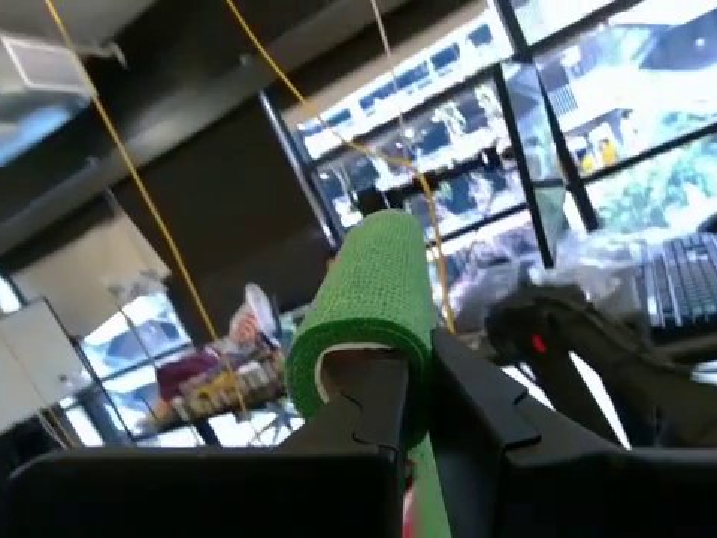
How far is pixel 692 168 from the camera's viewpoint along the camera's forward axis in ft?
9.29

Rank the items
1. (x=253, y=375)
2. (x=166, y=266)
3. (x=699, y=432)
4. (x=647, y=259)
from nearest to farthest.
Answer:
1. (x=699, y=432)
2. (x=647, y=259)
3. (x=253, y=375)
4. (x=166, y=266)

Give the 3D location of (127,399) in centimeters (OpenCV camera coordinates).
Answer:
(-200.3, 113.5, 419.2)

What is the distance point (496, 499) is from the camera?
0.197 feet

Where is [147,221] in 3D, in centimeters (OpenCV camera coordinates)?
(-165.7, -36.8, 380.8)

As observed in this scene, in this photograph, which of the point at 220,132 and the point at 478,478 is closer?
the point at 478,478

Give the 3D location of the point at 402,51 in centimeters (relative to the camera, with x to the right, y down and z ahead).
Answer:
(28.4, -140.4, 311.7)

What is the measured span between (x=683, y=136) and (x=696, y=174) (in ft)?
0.78

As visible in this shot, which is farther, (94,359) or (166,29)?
(94,359)

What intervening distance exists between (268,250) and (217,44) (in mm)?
1473

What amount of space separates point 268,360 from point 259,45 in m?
2.14

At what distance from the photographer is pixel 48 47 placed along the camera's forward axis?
3126 mm

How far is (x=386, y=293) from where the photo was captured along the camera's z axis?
10.7cm

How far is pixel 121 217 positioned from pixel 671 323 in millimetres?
3936

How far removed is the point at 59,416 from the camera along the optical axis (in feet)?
13.58

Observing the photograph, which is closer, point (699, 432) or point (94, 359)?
point (699, 432)

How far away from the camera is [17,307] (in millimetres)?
4092

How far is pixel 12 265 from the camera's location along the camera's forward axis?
4.29 m

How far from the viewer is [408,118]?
3193 millimetres

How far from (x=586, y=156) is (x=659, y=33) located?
768 mm

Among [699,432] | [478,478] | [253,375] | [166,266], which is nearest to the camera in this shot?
[478,478]

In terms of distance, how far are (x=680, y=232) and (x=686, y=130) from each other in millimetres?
2087

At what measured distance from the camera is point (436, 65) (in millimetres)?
3090
